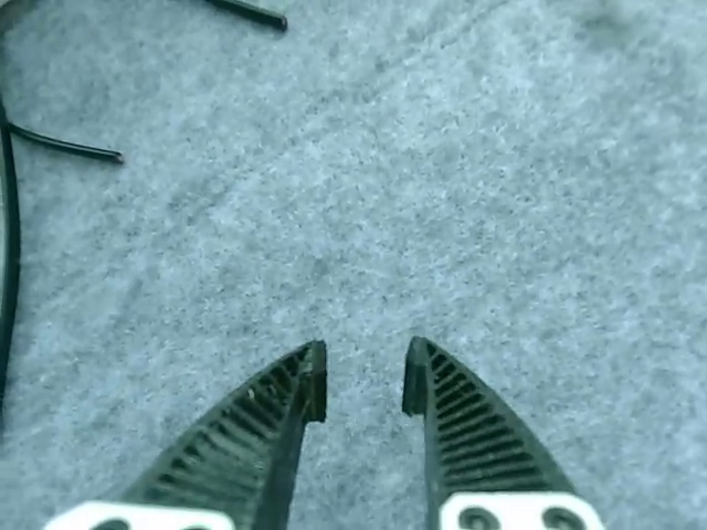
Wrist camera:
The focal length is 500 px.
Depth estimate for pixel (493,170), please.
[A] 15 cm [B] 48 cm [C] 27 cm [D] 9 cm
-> [A] 15 cm
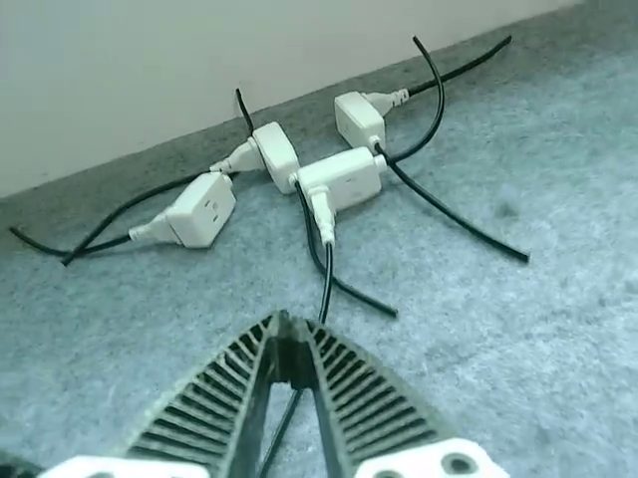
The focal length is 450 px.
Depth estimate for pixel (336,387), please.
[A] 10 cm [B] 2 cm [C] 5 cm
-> [A] 10 cm
